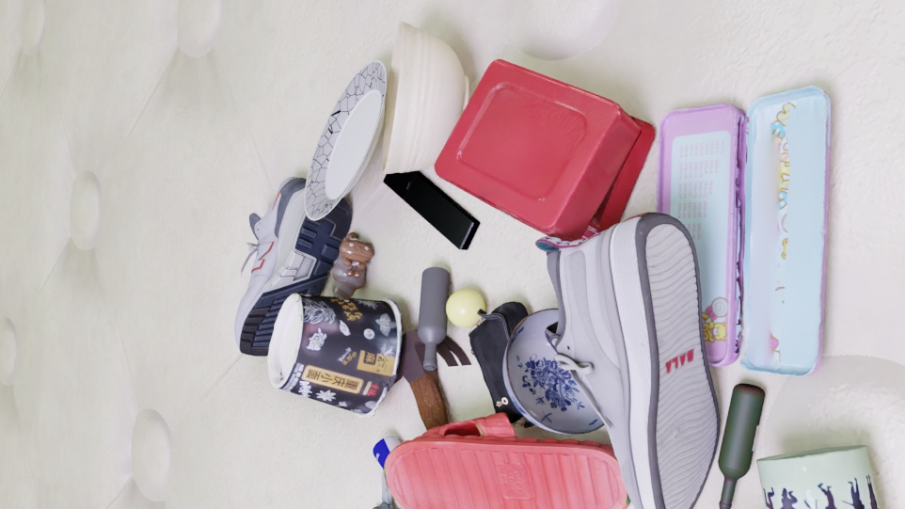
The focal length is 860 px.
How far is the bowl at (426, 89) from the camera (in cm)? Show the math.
Edge pixels: (416, 27), (403, 172)
Actual size ≈ 14.9 cm
Size in the image = √((416 − 403)² + (172 − 27)²) = 146 px
Distance = focal length × actual size ÷ size in the image = 860 × 14.9 ÷ 146 = 87.8 cm
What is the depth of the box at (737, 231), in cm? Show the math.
Edge pixels: (761, 97), (761, 372)
Actual size ≈ 21.6 cm
Size in the image = 372 − 97 = 275 px
Distance = focal length × actual size ÷ size in the image = 860 × 21.6 ÷ 275 = 67.5 cm
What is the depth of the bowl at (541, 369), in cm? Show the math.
Edge pixels: (533, 313), (582, 434)
Actual size ≈ 11.6 cm
Size in the image = √((582 − 533)² + (434 − 313)²) = 131 px
Distance = focal length × actual size ÷ size in the image = 860 × 11.6 ÷ 131 = 76.2 cm
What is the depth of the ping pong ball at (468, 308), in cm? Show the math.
Edge pixels: (445, 309), (487, 309)
Actual size ≈ 4.2 cm
Size in the image = 487 − 445 = 42 px
Distance = focal length × actual size ÷ size in the image = 860 × 4.2 ÷ 42 = 86.0 cm
